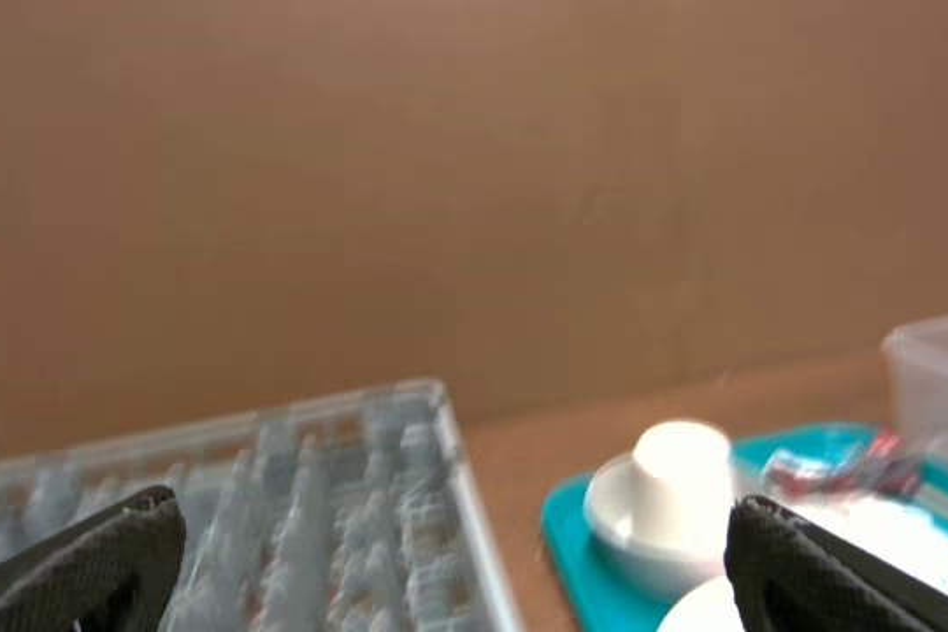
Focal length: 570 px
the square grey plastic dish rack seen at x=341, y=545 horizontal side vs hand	left
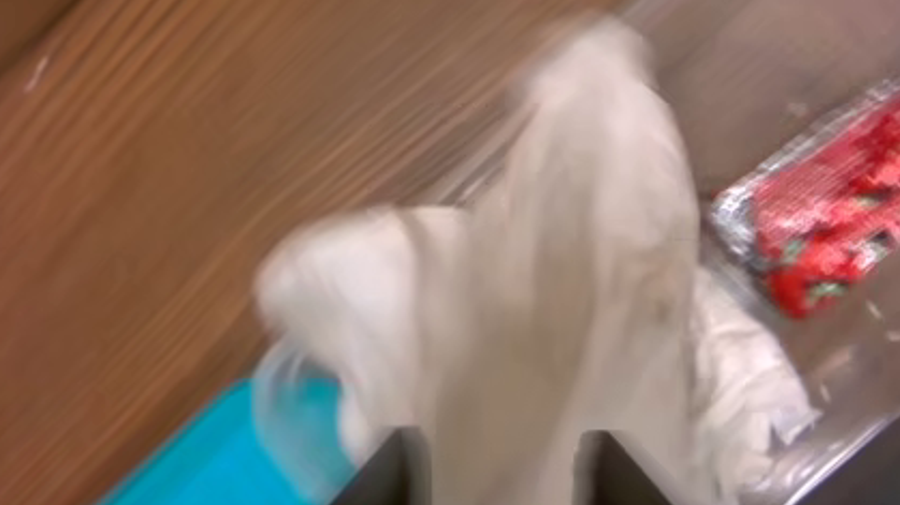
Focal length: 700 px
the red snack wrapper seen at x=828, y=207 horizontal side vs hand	right
